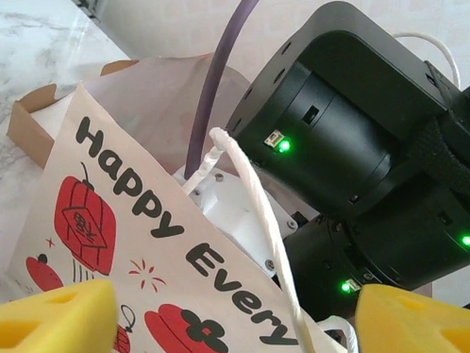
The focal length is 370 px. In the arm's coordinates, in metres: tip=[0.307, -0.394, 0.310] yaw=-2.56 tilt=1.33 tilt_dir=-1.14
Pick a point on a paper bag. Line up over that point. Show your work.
Paper bag: at (124, 235)
Where the gripper would land: below the picture
Offset right in the picture ≈ -0.017 m
Offset up in the picture ≈ 0.063 m
Picture right, in the arm's axes = (cos(yaw), sin(yaw)) = (cos(-2.56), sin(-2.56)) = (-0.836, -0.549)
Picture up, in the arm's axes = (-sin(yaw), cos(yaw)) = (0.549, -0.836)
Move = offset right × picture right + offset up × picture up = -0.017 × (-0.836, -0.549) + 0.063 × (0.549, -0.836) = (0.049, -0.043) m
Target = tip + move = (0.307, -0.394) + (0.049, -0.043) = (0.356, -0.437) m
Length of the move = √(0.049² + (-0.043)²) = 0.065 m
Lined up already (within 0.02 m)? 0.065 ≥ 0.02, so no
